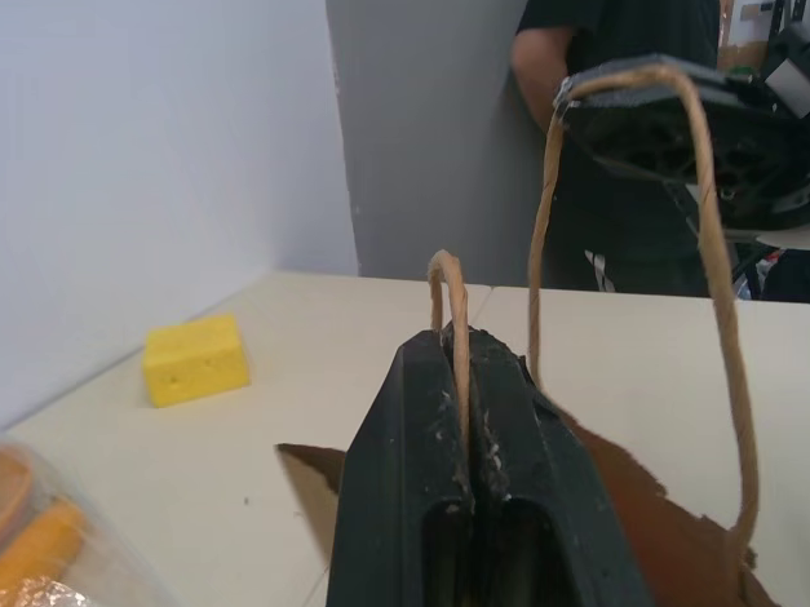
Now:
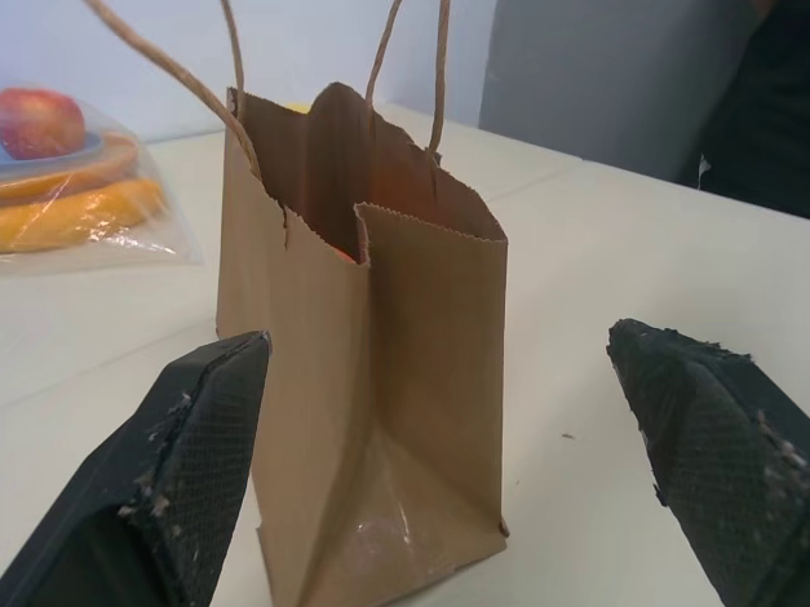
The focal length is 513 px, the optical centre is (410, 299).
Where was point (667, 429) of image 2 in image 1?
on the gripper
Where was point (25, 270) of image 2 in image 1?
out of view
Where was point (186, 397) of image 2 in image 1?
on the gripper
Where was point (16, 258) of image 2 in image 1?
out of view
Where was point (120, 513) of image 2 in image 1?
on the gripper
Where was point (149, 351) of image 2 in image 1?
out of view
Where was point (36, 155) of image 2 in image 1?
out of view
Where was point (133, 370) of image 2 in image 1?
out of view
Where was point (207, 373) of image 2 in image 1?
on the gripper
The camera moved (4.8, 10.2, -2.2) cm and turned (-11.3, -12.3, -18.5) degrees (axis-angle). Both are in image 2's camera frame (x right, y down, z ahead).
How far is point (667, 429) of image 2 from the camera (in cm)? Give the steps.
Match in image 1: it moves with the camera, so can't triangulate
Depth by eye ≈ 8.2 cm
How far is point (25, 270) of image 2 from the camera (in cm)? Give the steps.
Match in image 1: out of view, so can't triangulate
Depth by eye ≈ 37.6 cm
